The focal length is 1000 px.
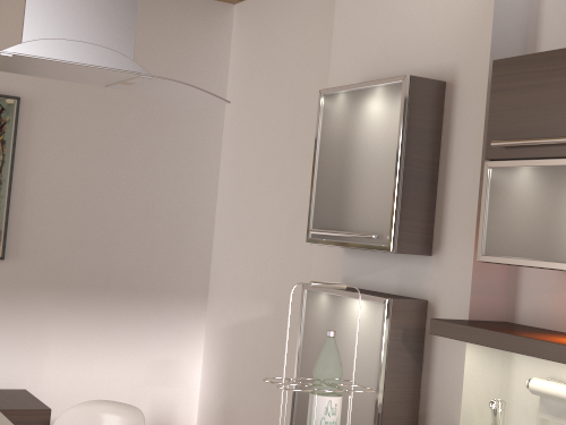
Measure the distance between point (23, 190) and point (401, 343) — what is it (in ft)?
7.84

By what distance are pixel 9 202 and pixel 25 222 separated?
133mm

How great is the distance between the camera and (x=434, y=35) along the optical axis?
11.5 feet

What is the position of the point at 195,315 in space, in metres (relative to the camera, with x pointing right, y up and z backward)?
(-0.47, -0.55, -5.41)

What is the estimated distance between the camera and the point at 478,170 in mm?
3233

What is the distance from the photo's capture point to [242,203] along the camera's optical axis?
516 centimetres

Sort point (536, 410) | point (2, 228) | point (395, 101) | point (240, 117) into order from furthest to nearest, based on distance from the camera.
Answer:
point (240, 117), point (2, 228), point (395, 101), point (536, 410)

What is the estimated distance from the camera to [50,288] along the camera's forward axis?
5053 millimetres

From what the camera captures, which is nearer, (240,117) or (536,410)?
(536,410)

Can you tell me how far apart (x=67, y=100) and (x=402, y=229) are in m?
2.35

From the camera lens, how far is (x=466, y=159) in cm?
329

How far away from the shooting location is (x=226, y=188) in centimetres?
535

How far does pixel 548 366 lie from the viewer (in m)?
3.09

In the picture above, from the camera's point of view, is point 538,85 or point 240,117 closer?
point 538,85

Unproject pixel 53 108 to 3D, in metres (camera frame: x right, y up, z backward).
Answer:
(-1.15, 0.52, -5.04)

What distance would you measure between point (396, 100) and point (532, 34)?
0.49 metres

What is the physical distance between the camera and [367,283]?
3.76m

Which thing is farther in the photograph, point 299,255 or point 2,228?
point 2,228

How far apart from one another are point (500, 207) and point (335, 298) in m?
0.95

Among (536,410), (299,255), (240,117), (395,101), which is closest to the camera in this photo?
(536,410)

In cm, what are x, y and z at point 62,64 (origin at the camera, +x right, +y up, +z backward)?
(-47, 32, -217)

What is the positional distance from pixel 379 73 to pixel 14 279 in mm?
2222

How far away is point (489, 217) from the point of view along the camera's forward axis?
2.92m
